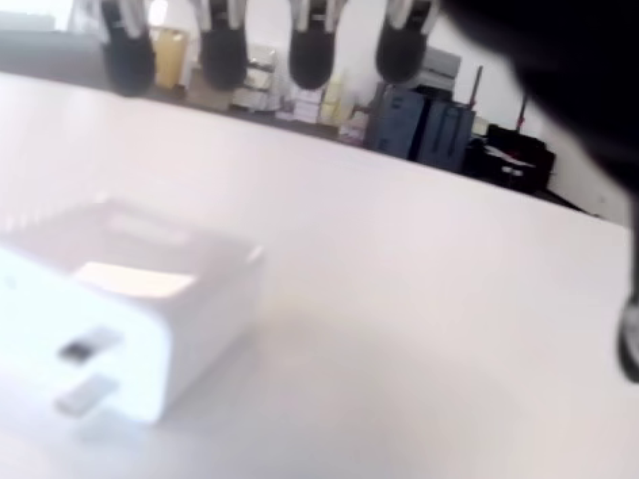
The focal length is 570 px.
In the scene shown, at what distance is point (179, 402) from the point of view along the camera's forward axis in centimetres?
13.0

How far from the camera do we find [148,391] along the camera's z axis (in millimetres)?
120

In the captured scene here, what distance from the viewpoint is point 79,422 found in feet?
0.360

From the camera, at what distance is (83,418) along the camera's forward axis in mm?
112

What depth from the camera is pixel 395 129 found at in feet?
16.382

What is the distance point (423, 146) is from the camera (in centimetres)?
500.5

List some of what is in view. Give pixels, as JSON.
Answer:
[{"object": "small white charger", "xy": [107, 306]}]
